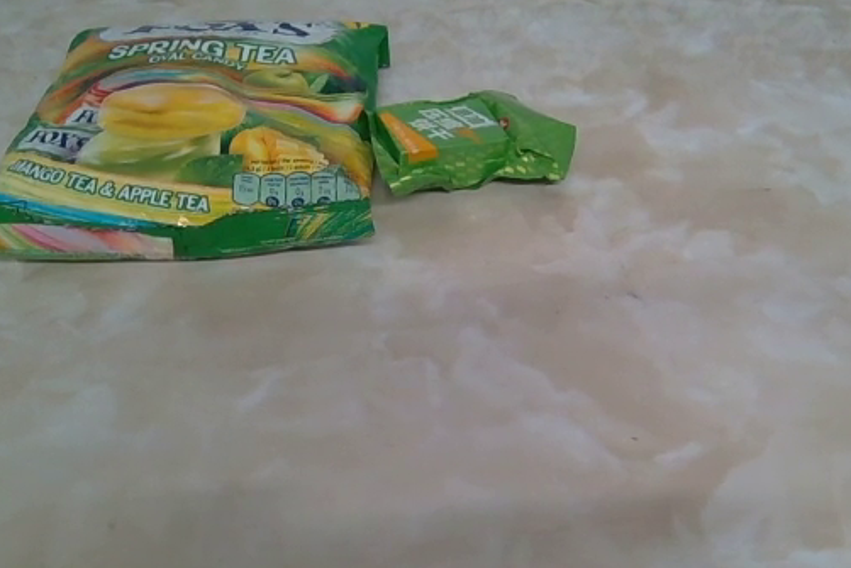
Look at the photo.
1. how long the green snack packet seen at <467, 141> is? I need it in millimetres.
roughly 77 millimetres
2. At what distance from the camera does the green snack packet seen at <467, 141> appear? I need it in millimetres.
roughly 235 millimetres
